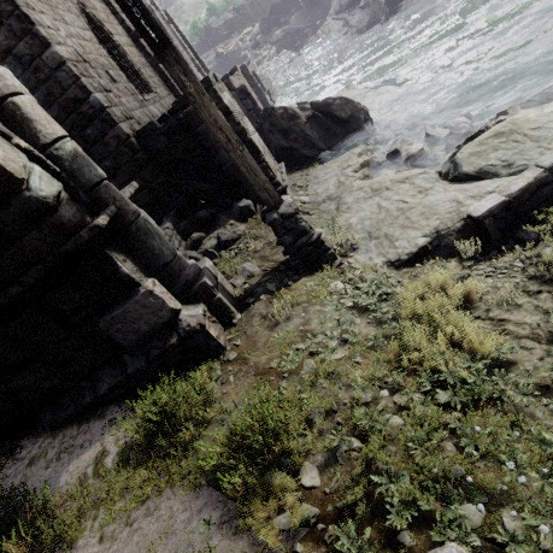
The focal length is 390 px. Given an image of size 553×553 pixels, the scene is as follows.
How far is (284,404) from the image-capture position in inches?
161

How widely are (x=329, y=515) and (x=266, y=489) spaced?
633 mm

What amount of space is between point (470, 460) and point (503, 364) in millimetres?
1299

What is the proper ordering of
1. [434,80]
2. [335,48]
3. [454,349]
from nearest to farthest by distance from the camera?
[454,349] < [434,80] < [335,48]

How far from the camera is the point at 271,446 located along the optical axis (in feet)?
12.5

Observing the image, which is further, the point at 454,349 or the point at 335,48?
the point at 335,48

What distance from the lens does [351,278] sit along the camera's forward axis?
20.3 ft

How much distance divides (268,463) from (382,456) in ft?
3.66

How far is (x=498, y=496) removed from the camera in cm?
277

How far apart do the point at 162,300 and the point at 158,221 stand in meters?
5.40

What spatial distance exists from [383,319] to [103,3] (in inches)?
684

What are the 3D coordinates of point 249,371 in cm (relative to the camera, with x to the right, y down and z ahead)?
(-33, 124, 504)

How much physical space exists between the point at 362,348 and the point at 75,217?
3763 mm

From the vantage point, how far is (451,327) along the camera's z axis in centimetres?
446

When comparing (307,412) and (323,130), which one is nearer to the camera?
(307,412)

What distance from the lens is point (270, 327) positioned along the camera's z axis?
223 inches

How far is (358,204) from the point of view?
871cm

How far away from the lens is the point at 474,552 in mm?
2582

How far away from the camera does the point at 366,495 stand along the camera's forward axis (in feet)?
10.5

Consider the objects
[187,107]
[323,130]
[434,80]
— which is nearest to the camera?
[187,107]

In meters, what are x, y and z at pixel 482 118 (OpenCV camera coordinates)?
(5.93, -4.52, 10.74)

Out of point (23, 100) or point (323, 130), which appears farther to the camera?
point (323, 130)

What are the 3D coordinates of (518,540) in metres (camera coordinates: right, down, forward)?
(1.69, 1.84, 2.53)
